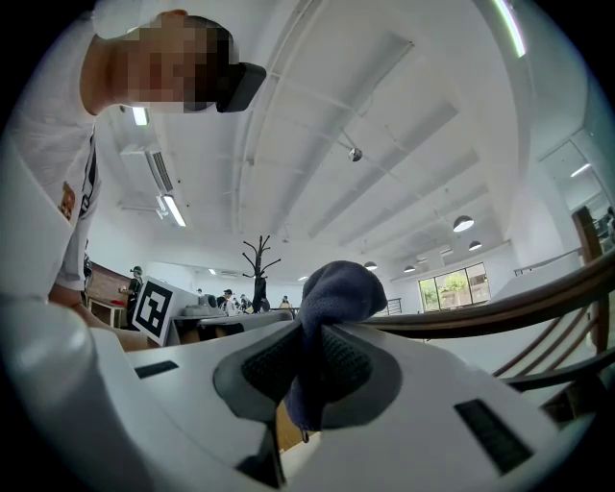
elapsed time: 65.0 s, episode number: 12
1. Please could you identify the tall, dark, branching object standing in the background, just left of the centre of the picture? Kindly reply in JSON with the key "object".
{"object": "coat rack"}
2. What's the distance to the spot at pixel (439, 258) from the camera position? Report lengths in cm. Digits only.
519
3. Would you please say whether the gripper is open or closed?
The gripper is closed on a piece of fabric.
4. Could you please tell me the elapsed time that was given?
65.0 s
5. Depth to the spot at pixel (382, 166), please. Report lengths in cm. Digits only.
318
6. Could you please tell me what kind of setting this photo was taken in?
A large indoor room with white walls
7. Length of the straight line joining the spot at pixel (342, 121) and the spot @ (331, 294)? Report lengths in cm. Digits only.
337
8. Depth check: which is nearer the camera, the spot at pixel (197, 157) or the spot @ (331, 294)?
spot @ (331, 294)
